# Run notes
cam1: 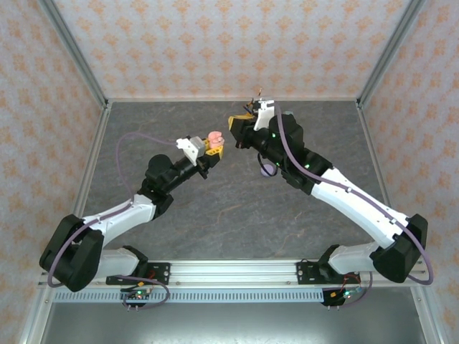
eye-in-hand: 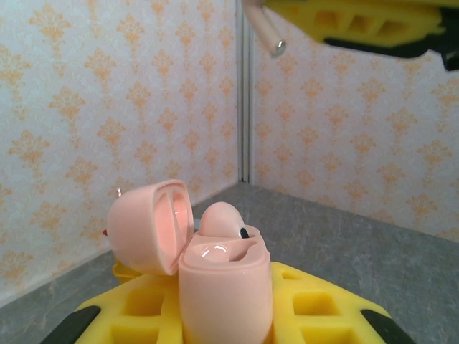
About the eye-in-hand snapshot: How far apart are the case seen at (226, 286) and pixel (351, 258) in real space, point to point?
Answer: 539 millimeters
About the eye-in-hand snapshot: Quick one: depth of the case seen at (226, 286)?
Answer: 52 millimeters
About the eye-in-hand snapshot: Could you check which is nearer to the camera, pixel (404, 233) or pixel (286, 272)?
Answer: Pixel (286, 272)
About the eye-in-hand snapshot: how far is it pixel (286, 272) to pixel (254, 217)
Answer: 588 millimeters
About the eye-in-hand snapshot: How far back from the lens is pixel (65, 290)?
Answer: 458 millimeters
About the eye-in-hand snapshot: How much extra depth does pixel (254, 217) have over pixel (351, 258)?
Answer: 143 millimeters
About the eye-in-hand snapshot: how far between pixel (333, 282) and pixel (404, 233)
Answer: 244 millimeters
